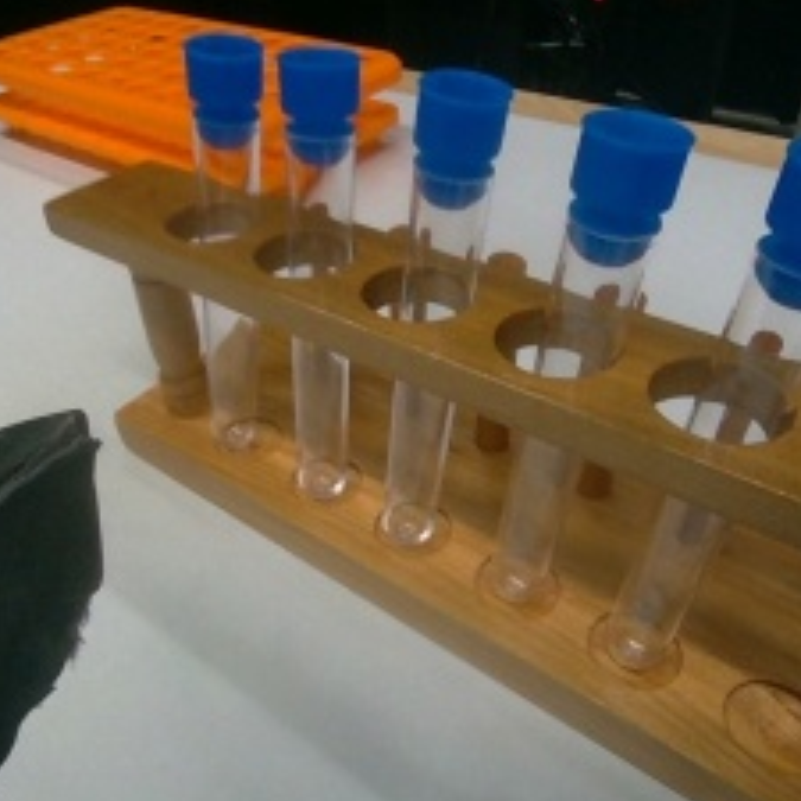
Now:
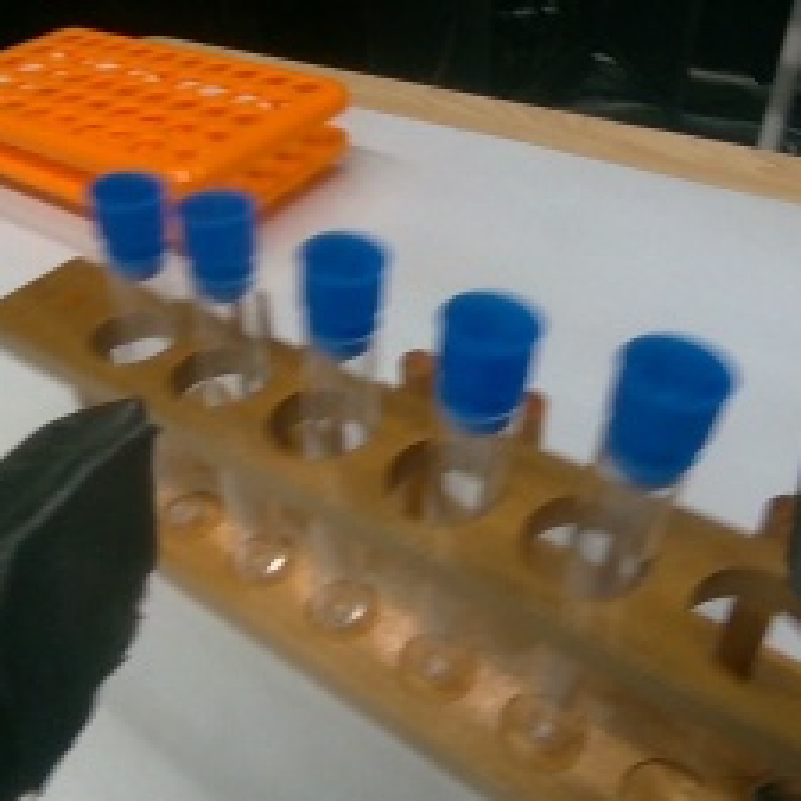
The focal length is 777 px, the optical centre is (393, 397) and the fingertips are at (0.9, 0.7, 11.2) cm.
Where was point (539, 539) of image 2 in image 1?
[657, 407]
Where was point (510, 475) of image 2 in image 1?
[628, 338]
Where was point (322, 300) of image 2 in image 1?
[433, 124]
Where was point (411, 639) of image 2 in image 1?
[488, 557]
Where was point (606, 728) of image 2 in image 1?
[704, 649]
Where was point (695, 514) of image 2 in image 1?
out of view
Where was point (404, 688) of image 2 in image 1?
[482, 604]
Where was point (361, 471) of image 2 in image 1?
[467, 331]
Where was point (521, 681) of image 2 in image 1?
[608, 603]
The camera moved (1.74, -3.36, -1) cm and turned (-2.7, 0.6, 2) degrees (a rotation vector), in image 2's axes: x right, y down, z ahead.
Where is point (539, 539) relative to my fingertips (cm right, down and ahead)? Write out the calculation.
In image 1: (657, 407)
Lens distortion: small
With the camera's turn undone = (657, 407) rotated by (2.7, -0.6, -2) degrees = (648, 361)
Shift in y = 361 − 539 = -178 px
Pixels from centre = 361 − 397 = -36 px
Depth = (focal length × move down − pixels from centre × move ahead) / shift = (777 × (-3.36) − (-36) × (-1)) / (-178) = (-2610.72 − 36) / (-178) = -2646.72 / (-178) = 14.9 cm
Right of the camera = (x − centre x) × depth / focal length = (539 − 393) × 14.9 / 777 = 2.8 cm
Down from the camera = (y − centre y) × depth / focal length = (539 − 397) × 14.9 / 777 = 2.7 cm
Offset = (right, down, depth) − fingertips = (2.8, 2.7, 14.9) − (0.9, 0.7, 11.2) = (1.9, 2.0, 3.7) cm
Between the fingers? no
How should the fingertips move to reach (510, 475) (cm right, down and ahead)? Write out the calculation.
In image 1: (628, 338)
Lens distortion: small
With the camera's turn undone = (628, 338) rotated by (2.7, -0.6, -2) degrees = (617, 293)
Shift in y = 293 − 475 = -182 px
Pixels from centre = 293 − 397 = -104 px
Depth = (focal length × move down − pixels from centre × move ahead) / shift = (777 × (-3.36) − (-104) × (-1)) / (-182) = (-2610.72 − 104) / (-182) = -2714.72 / (-182) = 14.9 cm
Right of the camera = (x − centre x) × depth / focal length = (510 − 393) × 14.9 / 777 = 2.2 cm
Down from the camera = (y − centre y) × depth / focal length = (475 − 397) × 14.9 / 777 = 1.5 cm
Offset = (right, down, depth) − fingertips = (2.2, 1.5, 14.9) − (0.9, 0.7, 11.2) = (1.3, 0.8, 3.7) cm
Between the fingers? no
